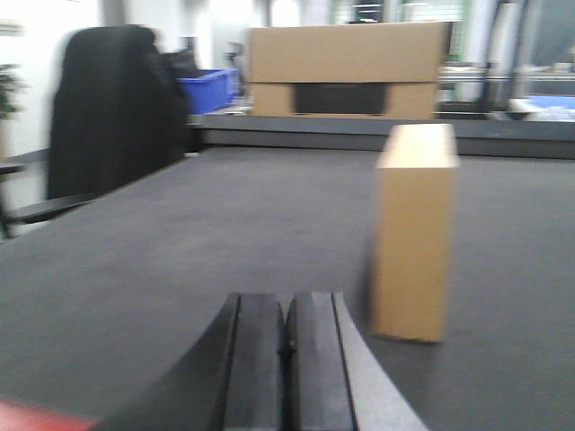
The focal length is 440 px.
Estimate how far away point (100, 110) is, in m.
1.308
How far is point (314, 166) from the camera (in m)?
0.959
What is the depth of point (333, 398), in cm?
7.6
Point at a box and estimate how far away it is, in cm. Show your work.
Position in the image: (375, 71)
Opposite edges: (250, 66), (438, 70)
Size in pixels = √((438 - 250)² + (70 - 66)²) = 188 px
Real size ≈ 45.2 cm
Depth = focal length · real size / size in pixels = 440 · 45.2 / 188 = 105.8 cm
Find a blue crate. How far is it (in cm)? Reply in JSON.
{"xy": [210, 92], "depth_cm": 189.2}
